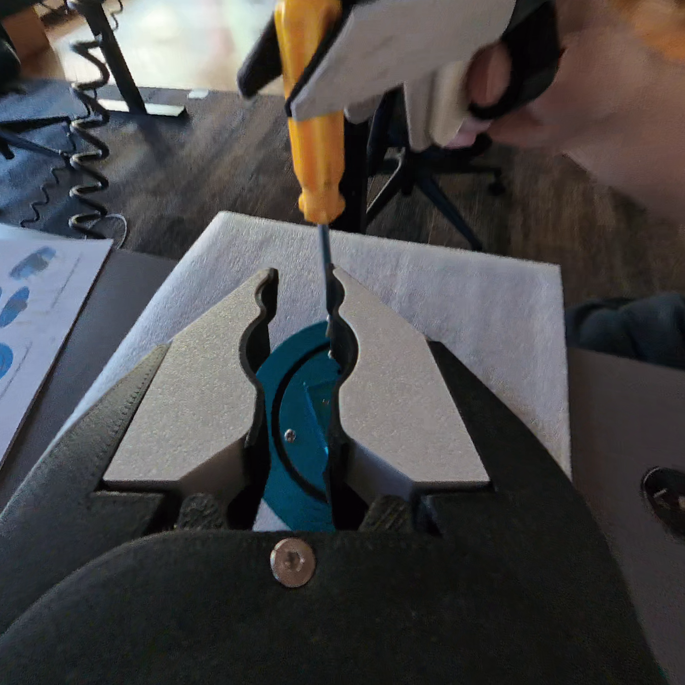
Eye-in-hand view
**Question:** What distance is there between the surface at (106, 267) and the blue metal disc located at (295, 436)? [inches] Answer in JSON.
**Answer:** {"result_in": 9.1}

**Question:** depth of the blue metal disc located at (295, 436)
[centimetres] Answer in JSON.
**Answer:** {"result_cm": 18.7}

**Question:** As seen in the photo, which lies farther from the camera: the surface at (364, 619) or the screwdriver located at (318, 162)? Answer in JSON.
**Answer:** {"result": "screwdriver located at (318, 162)"}

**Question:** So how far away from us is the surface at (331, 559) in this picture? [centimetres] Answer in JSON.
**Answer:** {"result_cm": 5.4}

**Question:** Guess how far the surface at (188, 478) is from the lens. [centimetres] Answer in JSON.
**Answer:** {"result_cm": 6.5}

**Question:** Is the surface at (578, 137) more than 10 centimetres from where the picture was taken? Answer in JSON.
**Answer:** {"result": true}

